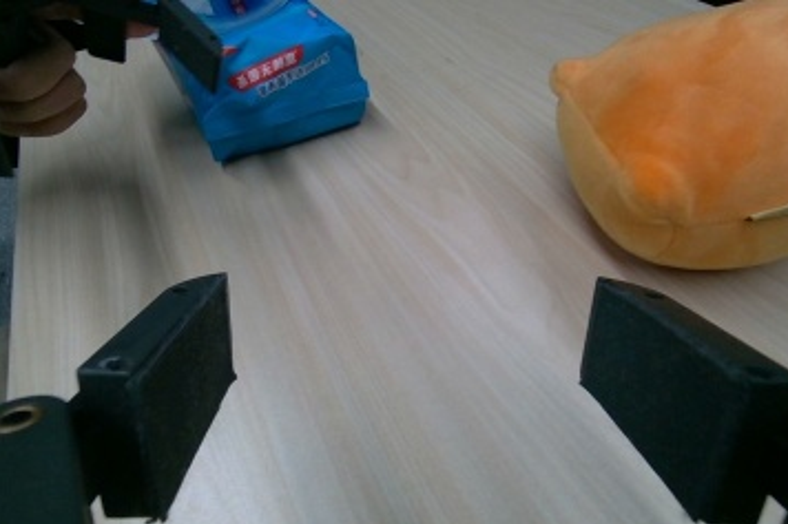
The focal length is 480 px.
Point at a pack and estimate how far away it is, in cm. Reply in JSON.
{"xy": [280, 76], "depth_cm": 28.8}
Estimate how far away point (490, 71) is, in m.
0.39
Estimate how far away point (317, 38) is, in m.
0.29
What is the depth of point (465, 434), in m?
0.19
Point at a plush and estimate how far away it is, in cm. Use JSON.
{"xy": [700, 142], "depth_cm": 18.3}
